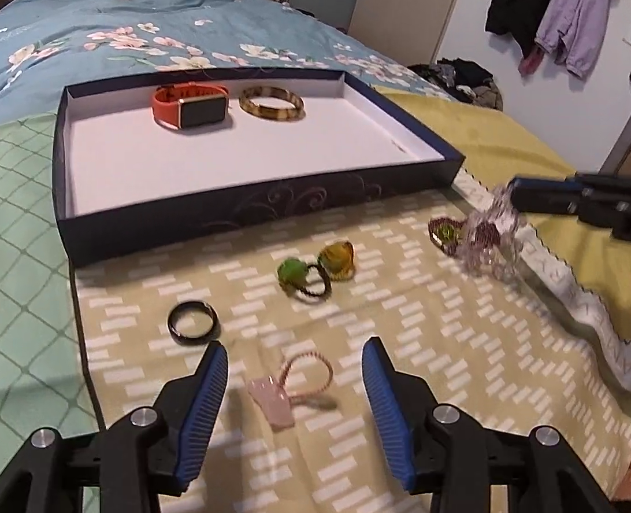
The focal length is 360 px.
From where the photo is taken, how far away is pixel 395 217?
24.5 cm

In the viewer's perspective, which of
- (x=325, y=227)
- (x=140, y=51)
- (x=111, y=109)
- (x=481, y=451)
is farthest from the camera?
(x=140, y=51)

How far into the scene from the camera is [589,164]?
1.237m

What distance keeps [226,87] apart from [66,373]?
0.289 m

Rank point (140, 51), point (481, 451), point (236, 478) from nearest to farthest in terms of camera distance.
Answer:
point (481, 451) < point (236, 478) < point (140, 51)

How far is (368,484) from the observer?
0.389ft

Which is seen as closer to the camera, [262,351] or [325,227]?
[262,351]

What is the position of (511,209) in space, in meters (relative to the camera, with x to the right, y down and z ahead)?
(0.125, -0.030, 0.201)

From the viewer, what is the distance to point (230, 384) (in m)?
0.135

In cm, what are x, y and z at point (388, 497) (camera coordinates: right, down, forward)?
(3.0, 9.5, 11.6)

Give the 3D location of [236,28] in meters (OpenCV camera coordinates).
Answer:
(-0.240, -0.727, 0.944)

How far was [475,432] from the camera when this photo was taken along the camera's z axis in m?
0.069

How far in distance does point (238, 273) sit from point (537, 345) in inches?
7.49

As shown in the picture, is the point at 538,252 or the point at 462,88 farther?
the point at 462,88

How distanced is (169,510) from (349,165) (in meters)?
0.256

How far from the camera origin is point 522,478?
6.1 centimetres

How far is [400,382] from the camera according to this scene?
0.093 metres

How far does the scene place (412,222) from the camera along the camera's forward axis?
24.6 centimetres

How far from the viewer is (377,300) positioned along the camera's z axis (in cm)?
18.7

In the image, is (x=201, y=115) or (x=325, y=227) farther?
(x=201, y=115)

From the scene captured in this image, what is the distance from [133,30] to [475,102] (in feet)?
4.940

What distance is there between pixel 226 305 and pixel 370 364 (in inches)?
3.08
